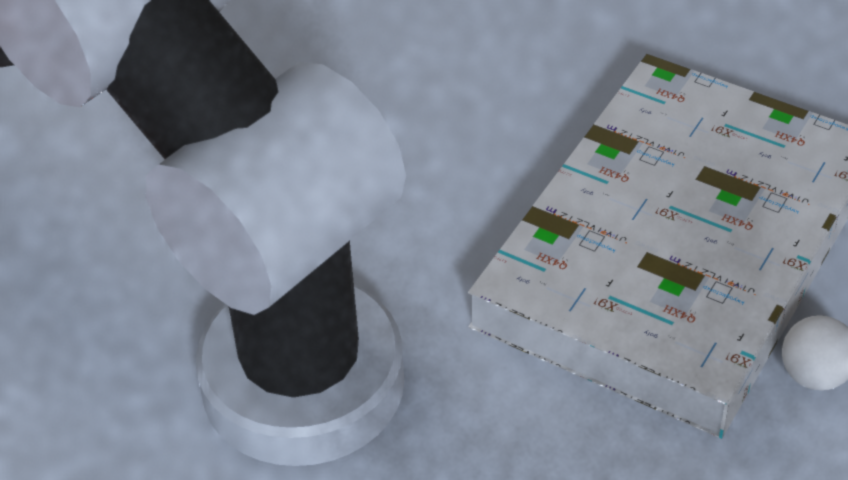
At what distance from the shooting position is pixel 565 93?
1.119 metres

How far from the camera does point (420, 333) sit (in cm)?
98.1

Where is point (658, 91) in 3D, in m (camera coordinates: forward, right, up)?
(1.070, 0.154, 0.097)

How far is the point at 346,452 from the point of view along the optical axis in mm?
916

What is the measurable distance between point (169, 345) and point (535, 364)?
8.64 inches

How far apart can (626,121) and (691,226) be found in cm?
9.8

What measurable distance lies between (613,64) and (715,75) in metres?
0.071

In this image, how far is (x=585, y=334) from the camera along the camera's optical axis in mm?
934

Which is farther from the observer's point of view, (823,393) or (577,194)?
(577,194)

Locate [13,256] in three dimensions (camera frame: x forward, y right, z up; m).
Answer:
(1.032, -0.260, -0.010)

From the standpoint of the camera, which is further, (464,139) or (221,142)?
(464,139)

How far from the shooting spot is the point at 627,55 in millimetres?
1144

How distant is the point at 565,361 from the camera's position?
0.956m

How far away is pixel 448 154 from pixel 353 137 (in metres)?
0.279

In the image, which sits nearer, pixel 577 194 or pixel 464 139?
pixel 577 194

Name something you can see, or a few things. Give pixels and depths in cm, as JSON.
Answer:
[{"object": "book", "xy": [673, 243], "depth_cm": 98.0}]

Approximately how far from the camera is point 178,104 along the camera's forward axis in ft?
2.620

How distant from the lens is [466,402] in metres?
0.945
